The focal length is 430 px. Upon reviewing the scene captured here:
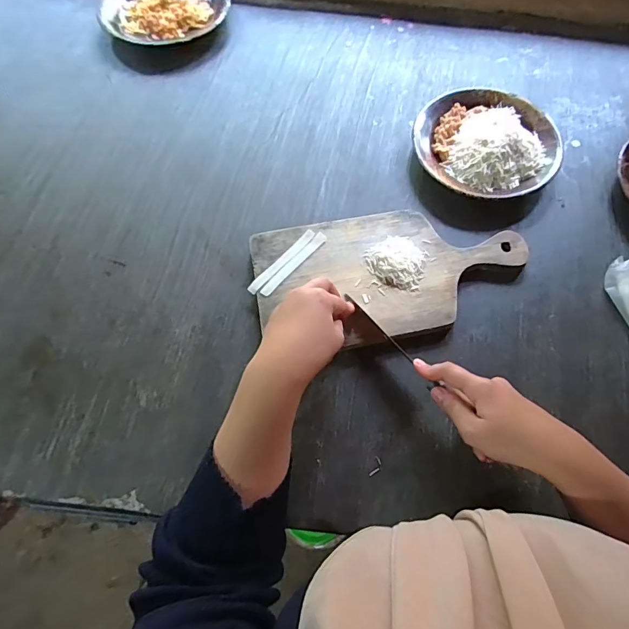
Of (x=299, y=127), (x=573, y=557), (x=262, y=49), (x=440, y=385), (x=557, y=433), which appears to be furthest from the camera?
(x=262, y=49)

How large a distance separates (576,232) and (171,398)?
0.510 meters

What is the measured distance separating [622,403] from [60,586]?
1.497m

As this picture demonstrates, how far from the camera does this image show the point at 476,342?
45.9 cm

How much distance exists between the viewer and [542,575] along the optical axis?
0.217m

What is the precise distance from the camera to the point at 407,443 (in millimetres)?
416

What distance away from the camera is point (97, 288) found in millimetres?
537

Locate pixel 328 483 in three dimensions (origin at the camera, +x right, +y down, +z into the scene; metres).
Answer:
(0.015, 0.163, 0.407)

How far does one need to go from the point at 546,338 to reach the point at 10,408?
1.851ft

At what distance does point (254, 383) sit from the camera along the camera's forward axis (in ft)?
1.177

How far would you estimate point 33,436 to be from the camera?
46.2 centimetres

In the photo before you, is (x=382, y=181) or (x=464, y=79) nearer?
(x=382, y=181)

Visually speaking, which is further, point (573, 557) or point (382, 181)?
point (382, 181)

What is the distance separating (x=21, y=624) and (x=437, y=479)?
141.4 cm

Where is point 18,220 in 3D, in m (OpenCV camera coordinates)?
(-0.347, -0.108, 0.587)

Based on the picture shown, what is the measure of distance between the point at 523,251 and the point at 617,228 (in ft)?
0.480

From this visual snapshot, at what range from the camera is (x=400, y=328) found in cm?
45.9

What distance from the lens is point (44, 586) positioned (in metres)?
1.272

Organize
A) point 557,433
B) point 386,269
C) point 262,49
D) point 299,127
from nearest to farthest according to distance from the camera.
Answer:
point 557,433 < point 386,269 < point 299,127 < point 262,49

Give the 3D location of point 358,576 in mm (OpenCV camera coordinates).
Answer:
(28, 163, 257)

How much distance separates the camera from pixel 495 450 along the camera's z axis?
1.105ft

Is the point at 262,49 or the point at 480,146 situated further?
the point at 262,49

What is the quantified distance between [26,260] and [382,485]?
0.483 metres
